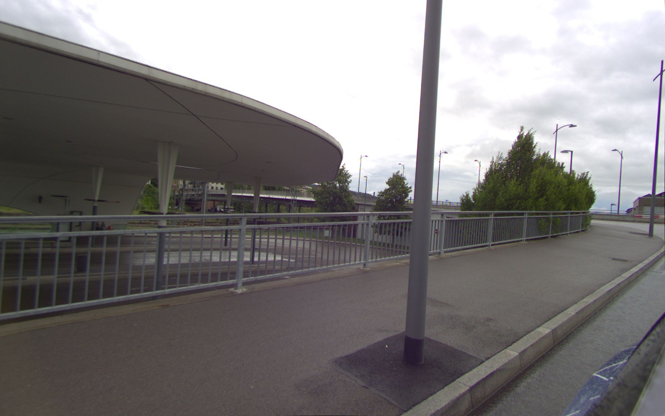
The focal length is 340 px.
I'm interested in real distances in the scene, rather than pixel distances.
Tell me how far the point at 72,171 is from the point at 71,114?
32188 mm

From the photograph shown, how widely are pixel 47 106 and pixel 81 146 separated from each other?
27.9ft

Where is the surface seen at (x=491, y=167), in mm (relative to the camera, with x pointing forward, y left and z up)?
(14003, -6651, 1407)

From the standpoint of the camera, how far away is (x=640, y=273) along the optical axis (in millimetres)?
7492

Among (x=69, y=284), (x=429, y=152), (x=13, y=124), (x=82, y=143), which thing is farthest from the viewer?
(x=69, y=284)

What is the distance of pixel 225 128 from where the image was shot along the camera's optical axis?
460 inches

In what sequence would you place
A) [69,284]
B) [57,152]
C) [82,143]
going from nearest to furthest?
[82,143]
[69,284]
[57,152]

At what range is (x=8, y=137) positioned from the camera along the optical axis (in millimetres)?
16231

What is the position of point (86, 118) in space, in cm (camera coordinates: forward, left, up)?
(1040, 731, 249)

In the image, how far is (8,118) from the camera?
11183 mm

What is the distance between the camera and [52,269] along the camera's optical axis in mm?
20125

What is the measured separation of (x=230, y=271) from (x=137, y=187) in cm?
2340

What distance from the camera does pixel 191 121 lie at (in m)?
10.9

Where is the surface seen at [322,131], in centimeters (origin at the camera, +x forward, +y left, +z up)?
(1366, 21, 278)

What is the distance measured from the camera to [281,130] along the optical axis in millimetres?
12469

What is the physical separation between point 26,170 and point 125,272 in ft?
75.9

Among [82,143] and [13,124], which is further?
[82,143]

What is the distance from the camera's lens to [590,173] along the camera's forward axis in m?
22.0

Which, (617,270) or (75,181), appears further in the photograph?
(75,181)

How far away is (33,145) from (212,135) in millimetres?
12692

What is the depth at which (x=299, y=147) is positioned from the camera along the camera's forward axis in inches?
590

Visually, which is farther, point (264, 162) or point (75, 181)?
point (75, 181)

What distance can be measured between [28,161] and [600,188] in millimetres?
43576
